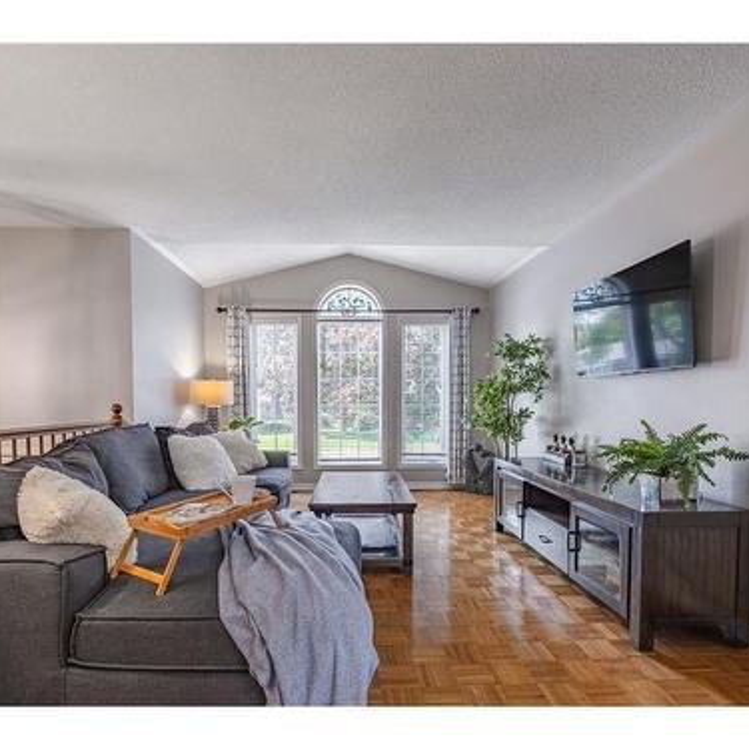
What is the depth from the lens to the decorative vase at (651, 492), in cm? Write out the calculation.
Edge pixels: (649, 475), (649, 509)
True span across the view ≈ 15.5 cm
Apparent span = 509 - 475 = 34 px
Focal length ≈ 470 px
Distance from the camera = focal length * true span / apparent span = 470 * 15.5 / 34 = 214.3 cm
